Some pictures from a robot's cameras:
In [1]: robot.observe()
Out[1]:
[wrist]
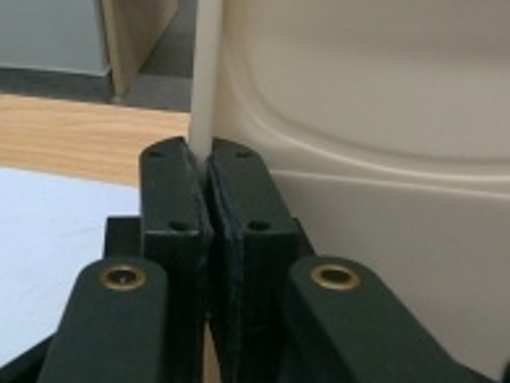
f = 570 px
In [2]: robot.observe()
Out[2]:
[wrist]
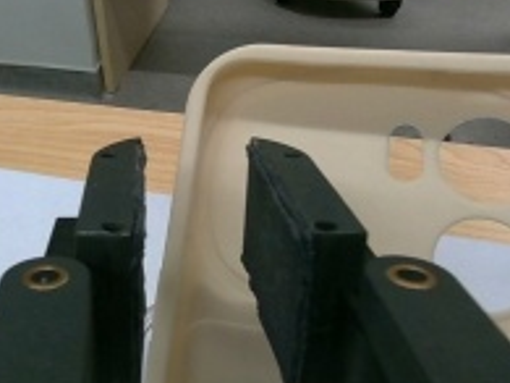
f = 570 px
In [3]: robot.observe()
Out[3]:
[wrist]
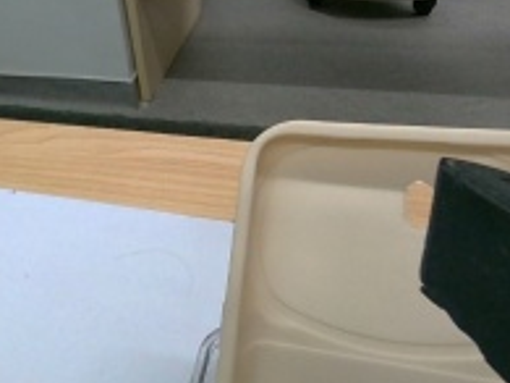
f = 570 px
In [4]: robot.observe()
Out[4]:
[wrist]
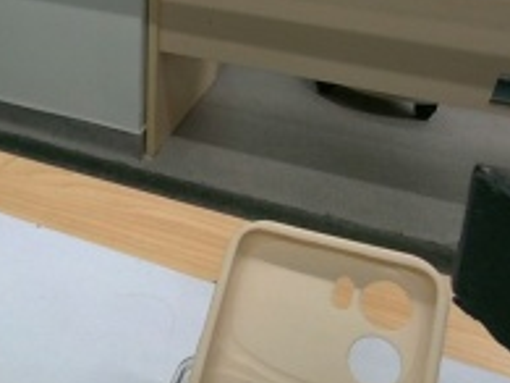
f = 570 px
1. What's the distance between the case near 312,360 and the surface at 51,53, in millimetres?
Approx. 1478 mm.
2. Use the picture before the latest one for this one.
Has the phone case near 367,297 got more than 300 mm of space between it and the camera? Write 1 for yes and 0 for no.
0
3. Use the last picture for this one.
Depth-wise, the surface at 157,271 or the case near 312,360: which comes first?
The case near 312,360.
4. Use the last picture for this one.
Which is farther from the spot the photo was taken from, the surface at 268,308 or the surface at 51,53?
The surface at 51,53.
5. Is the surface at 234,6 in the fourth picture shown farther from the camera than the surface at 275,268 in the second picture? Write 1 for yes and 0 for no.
1
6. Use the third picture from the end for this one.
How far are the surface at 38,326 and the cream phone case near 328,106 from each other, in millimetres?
Approx. 85 mm.
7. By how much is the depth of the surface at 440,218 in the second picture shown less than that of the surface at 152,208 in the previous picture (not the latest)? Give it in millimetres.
207 mm.
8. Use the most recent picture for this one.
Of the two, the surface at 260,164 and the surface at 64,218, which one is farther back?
The surface at 260,164.
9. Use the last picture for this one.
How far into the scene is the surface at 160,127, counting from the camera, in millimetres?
Approx. 1617 mm.
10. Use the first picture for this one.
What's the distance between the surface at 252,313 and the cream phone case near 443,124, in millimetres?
Approx. 91 mm.
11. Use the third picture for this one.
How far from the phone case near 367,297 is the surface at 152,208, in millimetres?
Approx. 198 mm.
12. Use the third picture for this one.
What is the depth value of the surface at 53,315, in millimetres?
Approx. 251 mm.
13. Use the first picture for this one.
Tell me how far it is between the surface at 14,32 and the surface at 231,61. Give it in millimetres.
Approx. 1425 mm.
